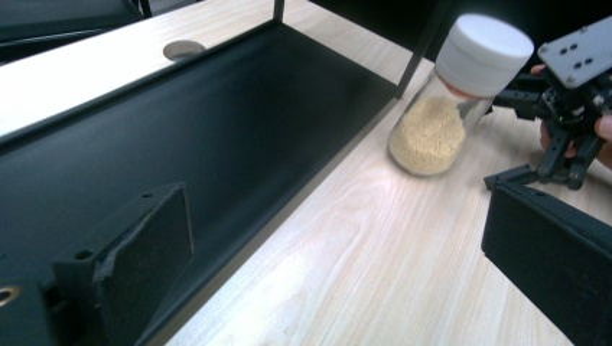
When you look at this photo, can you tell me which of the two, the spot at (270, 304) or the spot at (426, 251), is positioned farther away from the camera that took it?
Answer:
spot at (426, 251)
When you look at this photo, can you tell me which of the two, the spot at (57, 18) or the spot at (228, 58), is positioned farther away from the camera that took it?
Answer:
spot at (57, 18)
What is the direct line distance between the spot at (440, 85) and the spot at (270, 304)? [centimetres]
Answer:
21.1
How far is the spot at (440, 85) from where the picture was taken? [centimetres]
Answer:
25.1
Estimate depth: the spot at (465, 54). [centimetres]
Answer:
21.9
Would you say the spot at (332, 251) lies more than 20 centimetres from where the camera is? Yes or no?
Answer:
Yes
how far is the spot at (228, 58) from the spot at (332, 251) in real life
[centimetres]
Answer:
25.9
